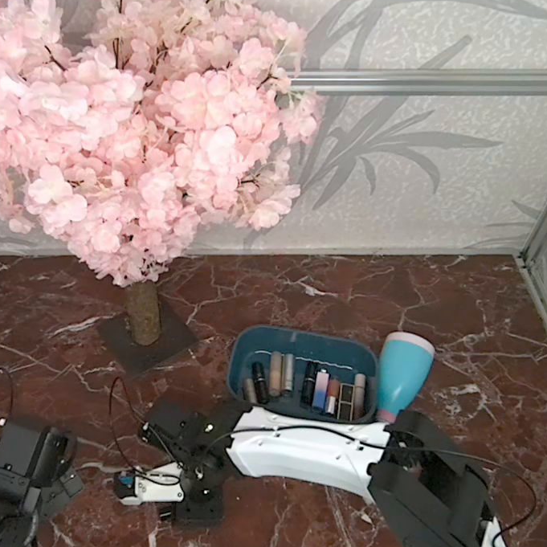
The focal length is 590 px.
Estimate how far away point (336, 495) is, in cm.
91.1
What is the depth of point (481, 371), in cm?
105.6
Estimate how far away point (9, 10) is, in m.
0.498
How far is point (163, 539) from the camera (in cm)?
86.5
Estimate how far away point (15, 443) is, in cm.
56.3
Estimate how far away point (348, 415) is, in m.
0.974
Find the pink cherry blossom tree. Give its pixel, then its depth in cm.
(178, 112), 67.5 cm
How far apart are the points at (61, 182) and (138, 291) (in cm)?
39.7
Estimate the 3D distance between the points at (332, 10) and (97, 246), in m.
0.534
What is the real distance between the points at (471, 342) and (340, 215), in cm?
35.6
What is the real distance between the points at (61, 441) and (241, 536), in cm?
38.9
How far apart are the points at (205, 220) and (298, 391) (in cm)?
39.6
